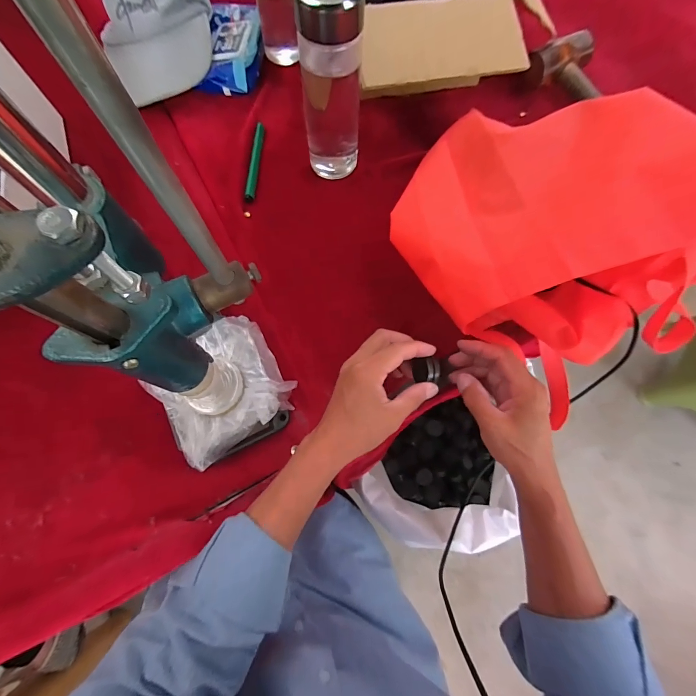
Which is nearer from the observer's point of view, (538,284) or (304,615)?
(538,284)

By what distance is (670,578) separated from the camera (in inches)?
37.88

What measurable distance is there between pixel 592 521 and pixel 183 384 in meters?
1.269

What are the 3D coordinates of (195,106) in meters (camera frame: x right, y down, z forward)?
(-0.235, -0.373, 0.512)

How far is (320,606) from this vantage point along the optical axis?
0.406 meters

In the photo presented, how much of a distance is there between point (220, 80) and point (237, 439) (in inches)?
21.10

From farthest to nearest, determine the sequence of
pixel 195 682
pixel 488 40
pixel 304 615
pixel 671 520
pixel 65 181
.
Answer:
1. pixel 671 520
2. pixel 488 40
3. pixel 304 615
4. pixel 195 682
5. pixel 65 181

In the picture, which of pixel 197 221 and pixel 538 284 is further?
pixel 538 284

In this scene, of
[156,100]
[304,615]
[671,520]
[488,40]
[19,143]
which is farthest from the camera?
[671,520]

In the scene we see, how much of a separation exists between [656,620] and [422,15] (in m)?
1.503

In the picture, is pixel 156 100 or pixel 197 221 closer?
pixel 197 221

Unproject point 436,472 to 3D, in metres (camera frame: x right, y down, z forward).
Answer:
(0.168, 0.237, 0.628)

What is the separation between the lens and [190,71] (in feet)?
1.669

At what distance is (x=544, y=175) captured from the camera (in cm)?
30.5

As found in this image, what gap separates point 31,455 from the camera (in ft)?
1.152

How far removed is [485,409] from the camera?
0.319 meters

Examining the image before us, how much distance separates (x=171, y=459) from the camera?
0.352 meters

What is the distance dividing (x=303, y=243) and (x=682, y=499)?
1381mm

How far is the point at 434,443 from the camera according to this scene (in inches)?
25.23

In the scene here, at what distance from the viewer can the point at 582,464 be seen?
1.040m

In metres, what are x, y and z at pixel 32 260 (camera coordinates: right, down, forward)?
(-0.121, -0.033, 0.126)

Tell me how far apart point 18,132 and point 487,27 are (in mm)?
514
